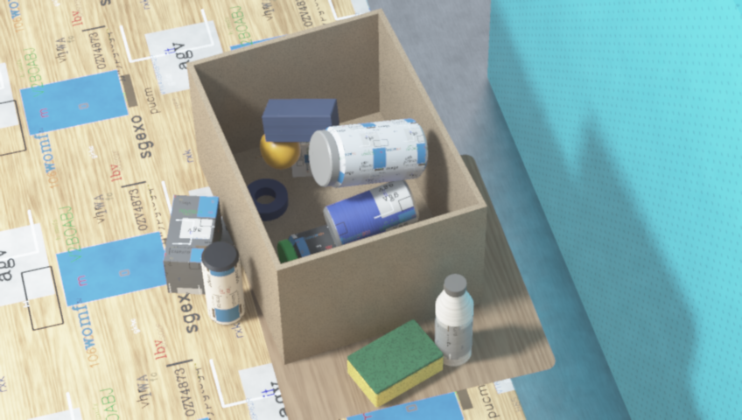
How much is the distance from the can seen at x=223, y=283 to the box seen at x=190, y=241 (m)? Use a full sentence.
The actual distance between the can seen at x=223, y=283 and the box seen at x=190, y=241 is close to 0.11 m.

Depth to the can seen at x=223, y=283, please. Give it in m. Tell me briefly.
The can seen at x=223, y=283 sits 2.75 m from the camera.

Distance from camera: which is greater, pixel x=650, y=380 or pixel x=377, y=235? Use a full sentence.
Between pixel x=650, y=380 and pixel x=377, y=235, the one lying at greater depth is pixel x=650, y=380.

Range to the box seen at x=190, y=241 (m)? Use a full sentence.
The camera's distance to the box seen at x=190, y=241 comes out to 2.83 m.

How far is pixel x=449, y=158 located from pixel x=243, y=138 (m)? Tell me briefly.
The Euclidean distance from pixel x=449, y=158 to pixel x=243, y=138 measures 0.39 m.

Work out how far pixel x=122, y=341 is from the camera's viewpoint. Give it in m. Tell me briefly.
Pixel x=122, y=341 has a depth from the camera of 2.82 m.

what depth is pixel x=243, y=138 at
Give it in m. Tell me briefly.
From the lens, pixel x=243, y=138 is about 3.01 m away.

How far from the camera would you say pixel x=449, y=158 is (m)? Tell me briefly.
Pixel x=449, y=158 has a depth from the camera of 2.77 m.

